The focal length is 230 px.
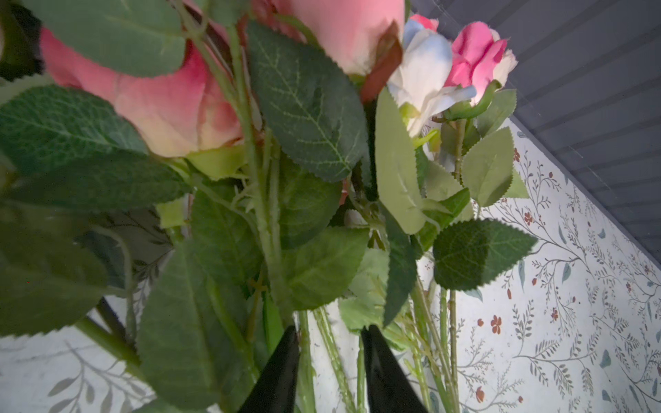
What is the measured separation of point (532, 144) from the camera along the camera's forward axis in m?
0.313

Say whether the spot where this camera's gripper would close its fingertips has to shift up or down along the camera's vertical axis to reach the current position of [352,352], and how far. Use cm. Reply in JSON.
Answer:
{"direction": "down", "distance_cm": 4.5}

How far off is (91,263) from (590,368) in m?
0.481

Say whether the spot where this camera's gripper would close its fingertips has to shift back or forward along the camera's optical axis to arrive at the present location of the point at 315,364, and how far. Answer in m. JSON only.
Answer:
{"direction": "forward", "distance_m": 0.057}

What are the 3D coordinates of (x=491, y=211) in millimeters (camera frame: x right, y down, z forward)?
(176, 5, 253)

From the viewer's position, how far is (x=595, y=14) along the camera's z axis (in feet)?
0.753

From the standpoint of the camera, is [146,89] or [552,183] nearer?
[146,89]

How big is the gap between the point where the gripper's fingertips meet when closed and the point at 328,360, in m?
0.075

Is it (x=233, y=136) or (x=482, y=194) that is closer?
(x=233, y=136)

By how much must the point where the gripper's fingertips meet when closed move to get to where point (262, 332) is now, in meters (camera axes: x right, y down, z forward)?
(-0.031, 0.004, 0.014)

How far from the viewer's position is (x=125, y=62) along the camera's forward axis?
72 mm

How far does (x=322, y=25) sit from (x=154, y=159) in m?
0.074

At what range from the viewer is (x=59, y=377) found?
105mm

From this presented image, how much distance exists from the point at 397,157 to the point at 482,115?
0.167m

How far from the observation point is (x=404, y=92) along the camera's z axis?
11.1 cm

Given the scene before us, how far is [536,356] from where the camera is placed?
0.243 meters

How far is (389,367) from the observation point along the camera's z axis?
0.070 metres

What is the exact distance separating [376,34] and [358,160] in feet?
0.133

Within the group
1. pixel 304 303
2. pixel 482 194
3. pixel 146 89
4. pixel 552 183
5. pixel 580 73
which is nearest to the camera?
pixel 146 89

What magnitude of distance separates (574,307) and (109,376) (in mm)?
449

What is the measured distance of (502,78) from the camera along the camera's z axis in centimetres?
21.9

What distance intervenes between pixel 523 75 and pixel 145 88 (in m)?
0.399

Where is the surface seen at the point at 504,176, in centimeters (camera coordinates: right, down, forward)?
(14.7, -2.4, 19.6)

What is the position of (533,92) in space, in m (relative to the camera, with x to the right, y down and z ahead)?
(0.272, -0.144, 0.310)

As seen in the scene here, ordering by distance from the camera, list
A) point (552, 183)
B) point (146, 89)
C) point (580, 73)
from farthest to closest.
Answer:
point (552, 183) → point (580, 73) → point (146, 89)

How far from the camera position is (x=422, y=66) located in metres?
0.111
